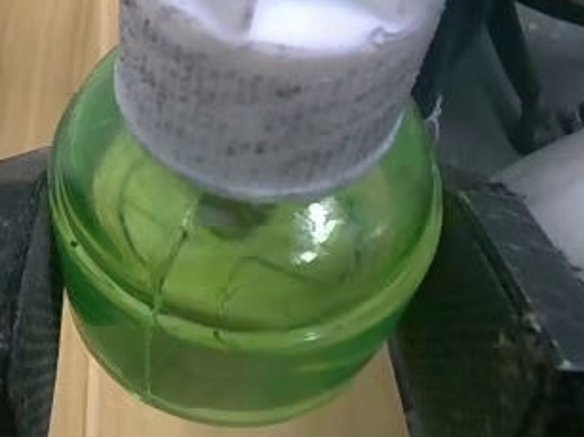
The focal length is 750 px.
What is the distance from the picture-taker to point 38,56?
0.999ft

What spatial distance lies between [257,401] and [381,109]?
0.119 feet

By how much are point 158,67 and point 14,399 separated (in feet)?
0.100

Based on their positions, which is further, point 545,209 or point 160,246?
point 545,209

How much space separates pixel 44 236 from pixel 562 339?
4.8 cm

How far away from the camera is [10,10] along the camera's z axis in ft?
1.040

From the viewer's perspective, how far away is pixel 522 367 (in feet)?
0.228

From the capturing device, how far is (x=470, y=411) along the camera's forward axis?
0.253 ft

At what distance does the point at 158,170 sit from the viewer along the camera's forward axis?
0.214ft

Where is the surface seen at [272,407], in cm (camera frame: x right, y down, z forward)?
(-0.2, 2.0, 8.4)

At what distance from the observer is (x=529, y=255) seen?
0.076 meters

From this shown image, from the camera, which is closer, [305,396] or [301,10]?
[301,10]

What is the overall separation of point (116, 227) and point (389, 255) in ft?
0.084

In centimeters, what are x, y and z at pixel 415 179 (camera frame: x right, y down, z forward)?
(1.2, -0.4, 7.5)

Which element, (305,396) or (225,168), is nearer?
(225,168)

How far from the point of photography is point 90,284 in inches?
2.87

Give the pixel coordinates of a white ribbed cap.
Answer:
(288, 101)

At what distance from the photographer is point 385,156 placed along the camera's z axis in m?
0.070
